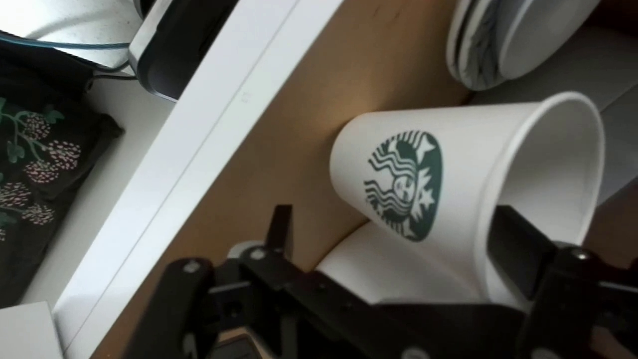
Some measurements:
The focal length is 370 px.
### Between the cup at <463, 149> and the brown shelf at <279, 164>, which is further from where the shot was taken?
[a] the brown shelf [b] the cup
[a] the brown shelf

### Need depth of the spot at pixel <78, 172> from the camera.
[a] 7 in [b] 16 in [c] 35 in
[c] 35 in

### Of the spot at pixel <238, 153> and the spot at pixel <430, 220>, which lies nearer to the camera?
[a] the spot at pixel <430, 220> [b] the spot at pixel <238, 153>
[a] the spot at pixel <430, 220>

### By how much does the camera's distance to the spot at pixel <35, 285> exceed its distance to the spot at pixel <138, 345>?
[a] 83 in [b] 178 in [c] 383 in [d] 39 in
[d] 39 in

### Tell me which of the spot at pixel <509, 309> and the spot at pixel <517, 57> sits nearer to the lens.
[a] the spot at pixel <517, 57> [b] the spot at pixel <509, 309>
[b] the spot at pixel <509, 309>

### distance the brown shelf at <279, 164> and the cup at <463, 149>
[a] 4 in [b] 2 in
[a] 4 in

